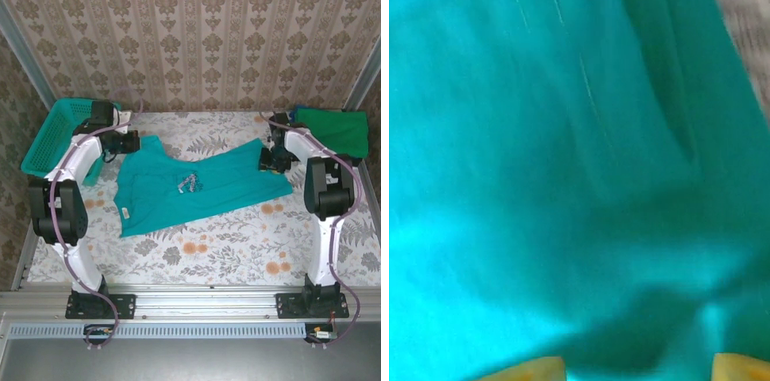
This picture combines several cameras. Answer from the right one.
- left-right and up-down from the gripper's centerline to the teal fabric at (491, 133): Left: 0.031m / up: 0.045m
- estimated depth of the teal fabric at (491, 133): 0.095m
